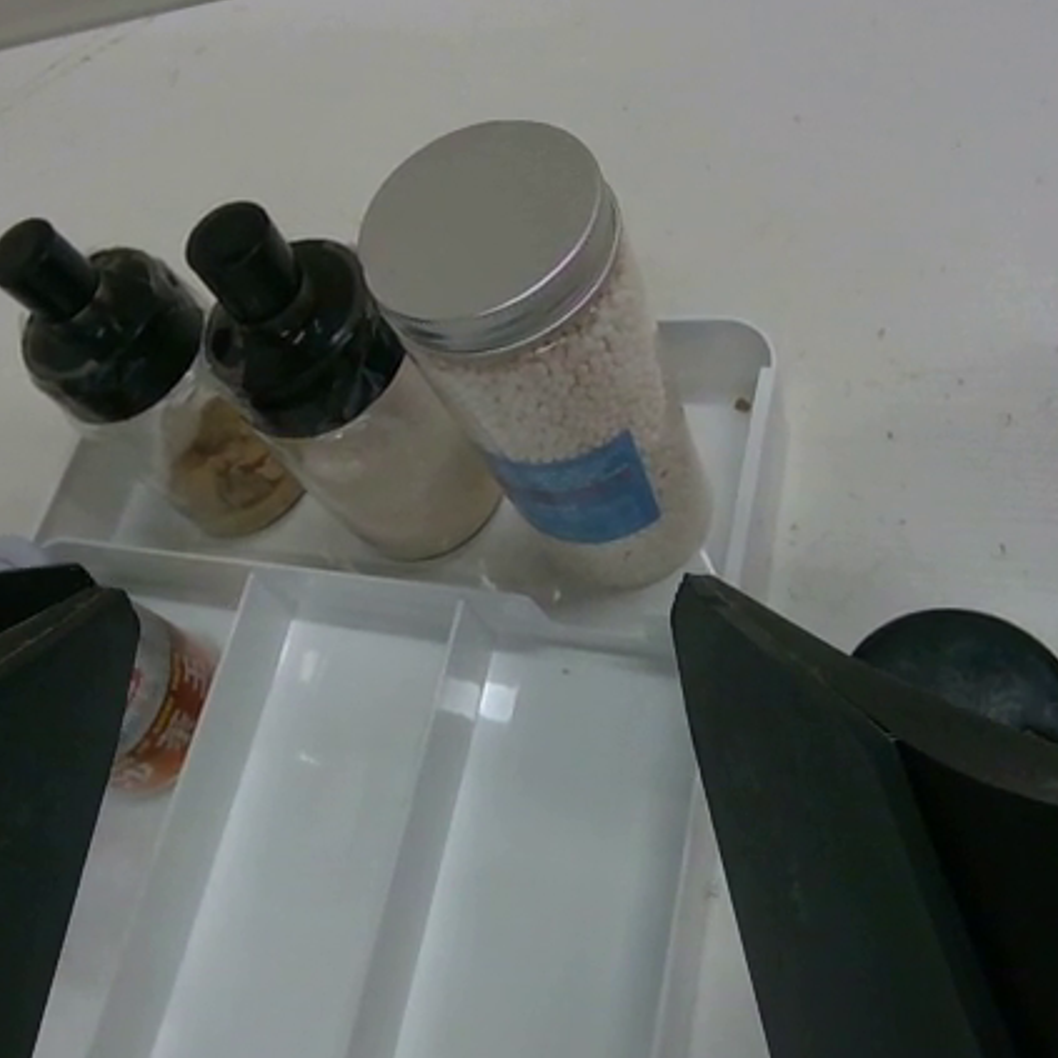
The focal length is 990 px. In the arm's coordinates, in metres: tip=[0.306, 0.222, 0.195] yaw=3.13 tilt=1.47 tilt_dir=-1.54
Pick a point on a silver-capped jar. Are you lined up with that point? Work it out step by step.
Silver-capped jar: at (498, 268)
Spot straight below the gripper: (647, 848)
Gap right in the picture: about 0.012 m, ignoring height (the point only appears left of the landing spot because of the viewpoint)
Gap up in the picture: about 0.083 m
Picture right, in the arm's axes = (cos(yaw), sin(yaw)) = (cos(3.13), sin(3.13)) = (-1.000, 0.012)
Picture up, in the arm's axes = (-sin(yaw), cos(yaw)) = (-0.012, -1.000)
Move = gap right * picture right + gap up * picture up = 0.012 * (-1.000, 0.012) + 0.083 * (-0.012, -1.000) = (-0.013, -0.083) m
Goal = tip + move = (0.306, 0.222) + (-0.013, -0.083) = (0.293, 0.139) m
Length of the move = sqrt((-0.013)^2 + (-0.083)^2) = 0.084 m
Lined up (within 0.02 m)? 0.084 >= 0.02, so no
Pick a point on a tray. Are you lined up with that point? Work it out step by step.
Tray: at (716, 356)
Spot straight below the gripper: (647, 848)
Gap right in the picture: about 0.047 m
Gap up in the picture: about 0.146 m
Picture right, in the arm's axes = (cos(yaw), sin(yaw)) = (cos(3.13), sin(3.13)) = (-1.000, 0.012)
Picture up, in the arm's axes = (-sin(yaw), cos(yaw)) = (-0.012, -1.000)
Move = gap right * picture right + gap up * picture up = 0.047 * (-1.000, 0.012) + 0.146 * (-0.012, -1.000) = (-0.049, -0.145) m
Goal = tip + move = (0.306, 0.222) + (-0.049, -0.145) = (0.257, 0.077) m
Length of the move = sqrt((-0.049)^2 + (-0.145)^2) = 0.153 m
Lined up (within 0.02 m)? 0.153 >= 0.02, so no
